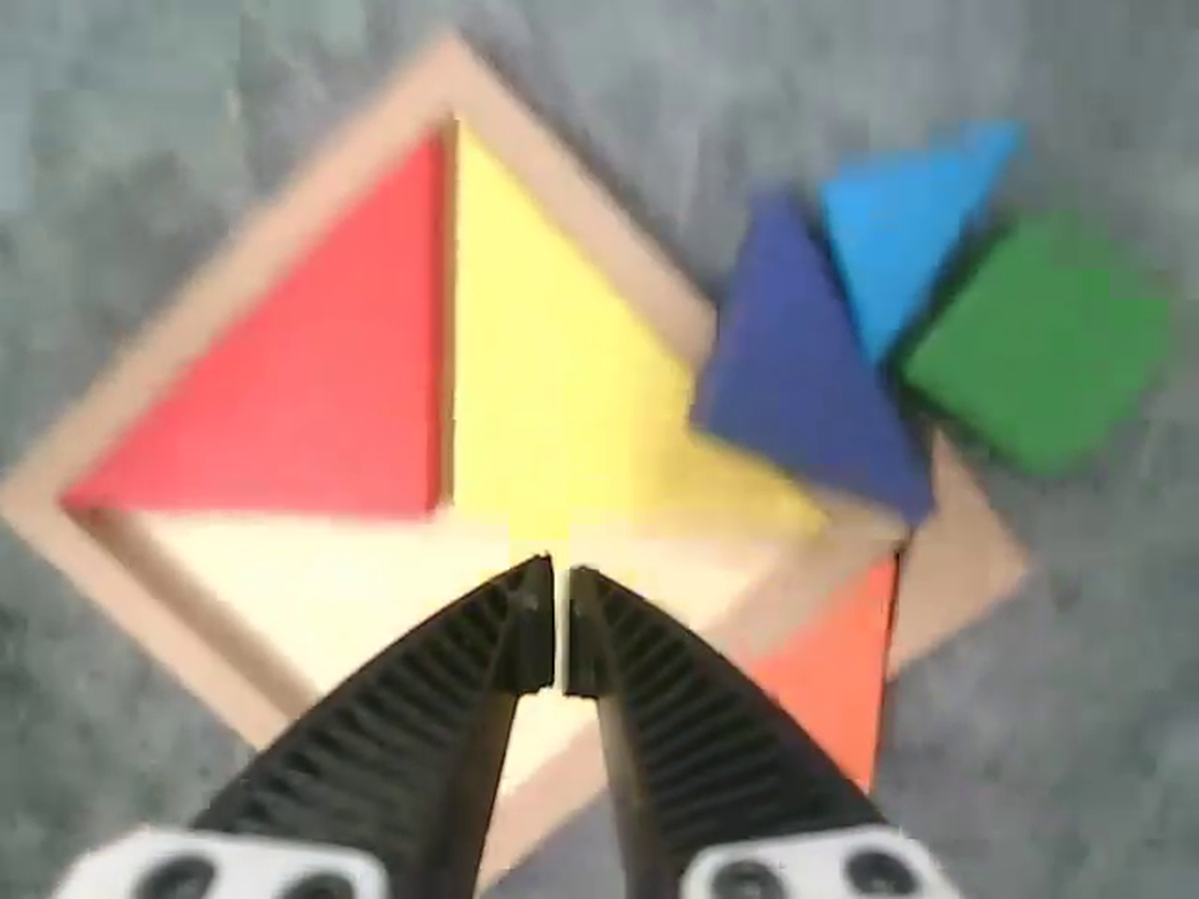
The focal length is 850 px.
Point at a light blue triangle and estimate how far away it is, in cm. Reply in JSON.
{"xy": [909, 197], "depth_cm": 14.3}
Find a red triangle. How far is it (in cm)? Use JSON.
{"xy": [300, 375], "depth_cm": 15.4}
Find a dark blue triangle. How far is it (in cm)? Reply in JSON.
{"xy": [806, 375], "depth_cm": 14.7}
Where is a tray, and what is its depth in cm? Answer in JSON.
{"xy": [244, 244], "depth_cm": 15.4}
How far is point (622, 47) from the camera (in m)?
0.150
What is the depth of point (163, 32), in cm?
15.4
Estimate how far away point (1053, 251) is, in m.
0.143
